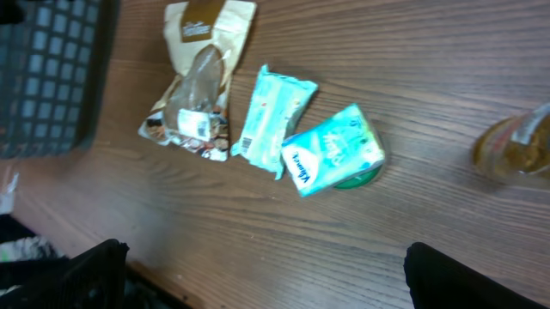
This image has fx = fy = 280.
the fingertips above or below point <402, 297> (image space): above
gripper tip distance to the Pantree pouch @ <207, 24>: 36.1 centimeters
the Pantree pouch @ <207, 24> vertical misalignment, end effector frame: up: 7.4 centimeters
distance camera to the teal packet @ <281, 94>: 33.5 centimeters
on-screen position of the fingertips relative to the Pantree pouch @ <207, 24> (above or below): below
